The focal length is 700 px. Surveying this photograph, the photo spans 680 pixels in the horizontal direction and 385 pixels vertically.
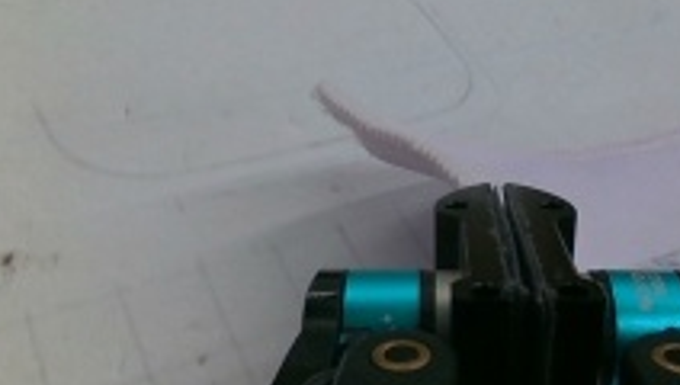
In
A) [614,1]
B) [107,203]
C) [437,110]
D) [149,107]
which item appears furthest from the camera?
[614,1]

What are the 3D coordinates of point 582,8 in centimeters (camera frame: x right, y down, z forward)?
(11.1, -8.4, 30.9)

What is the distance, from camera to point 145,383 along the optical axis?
159mm

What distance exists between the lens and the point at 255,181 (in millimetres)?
205

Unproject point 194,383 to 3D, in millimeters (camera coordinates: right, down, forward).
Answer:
(-32, 43, 160)

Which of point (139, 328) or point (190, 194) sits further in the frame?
point (190, 194)

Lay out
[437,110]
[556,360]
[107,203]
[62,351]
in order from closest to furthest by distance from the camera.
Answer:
[556,360], [62,351], [107,203], [437,110]

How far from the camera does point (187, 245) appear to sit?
186 mm

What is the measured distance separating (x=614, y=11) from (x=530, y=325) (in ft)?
0.902

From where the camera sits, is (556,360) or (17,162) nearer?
(556,360)

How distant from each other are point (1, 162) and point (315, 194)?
3.25 inches

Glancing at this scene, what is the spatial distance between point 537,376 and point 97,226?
137 millimetres

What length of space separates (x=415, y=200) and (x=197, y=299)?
7.1cm

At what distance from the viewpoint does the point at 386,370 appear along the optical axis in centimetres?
6.7

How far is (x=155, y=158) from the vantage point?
0.671ft

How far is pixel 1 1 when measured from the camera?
0.787 feet

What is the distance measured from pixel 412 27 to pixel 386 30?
0.012 m

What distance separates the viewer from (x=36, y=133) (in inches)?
8.03

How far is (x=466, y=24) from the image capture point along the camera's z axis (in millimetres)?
281

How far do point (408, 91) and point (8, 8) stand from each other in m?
0.132

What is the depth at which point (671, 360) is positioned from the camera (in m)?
0.068

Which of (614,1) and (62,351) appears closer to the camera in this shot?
(62,351)

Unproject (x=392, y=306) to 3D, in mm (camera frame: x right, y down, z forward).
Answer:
(6, 14, 82)
